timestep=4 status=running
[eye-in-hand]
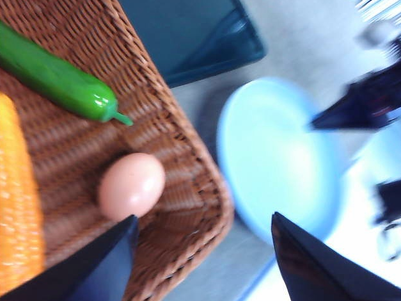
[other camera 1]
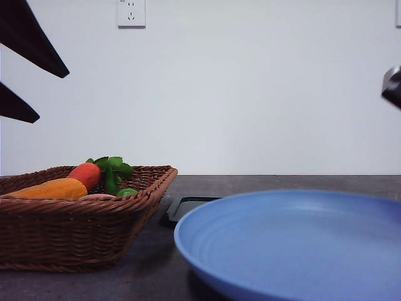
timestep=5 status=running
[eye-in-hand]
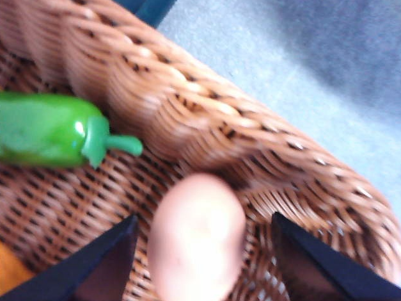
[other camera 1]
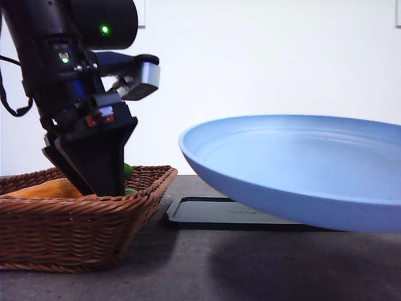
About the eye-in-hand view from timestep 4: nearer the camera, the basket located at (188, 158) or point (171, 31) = The basket located at (188, 158)
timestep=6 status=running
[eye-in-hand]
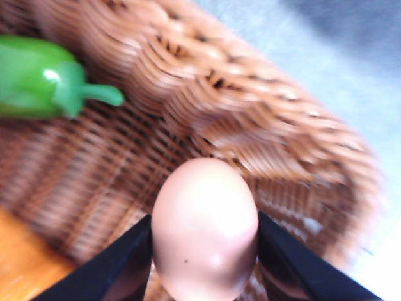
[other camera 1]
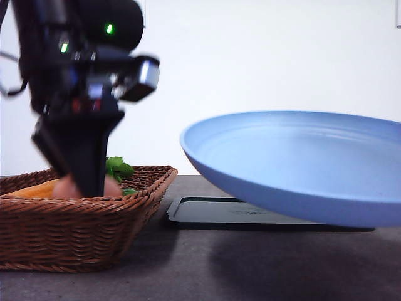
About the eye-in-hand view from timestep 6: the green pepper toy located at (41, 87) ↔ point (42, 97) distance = 0.3 centimetres
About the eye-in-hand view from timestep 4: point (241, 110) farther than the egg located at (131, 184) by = 16.7 centimetres
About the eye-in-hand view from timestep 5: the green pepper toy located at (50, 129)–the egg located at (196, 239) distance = 7.1 centimetres
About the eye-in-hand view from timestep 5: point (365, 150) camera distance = 17.4 centimetres
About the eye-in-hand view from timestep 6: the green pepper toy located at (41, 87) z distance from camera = 10.6 centimetres
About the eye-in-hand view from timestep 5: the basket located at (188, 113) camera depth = 11.1 centimetres
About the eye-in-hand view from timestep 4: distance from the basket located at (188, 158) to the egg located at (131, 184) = 5.4 centimetres
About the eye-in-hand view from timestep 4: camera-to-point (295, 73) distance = 48.9 centimetres
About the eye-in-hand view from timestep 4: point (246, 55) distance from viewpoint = 41.9 centimetres
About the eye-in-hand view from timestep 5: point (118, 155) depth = 15.2 centimetres
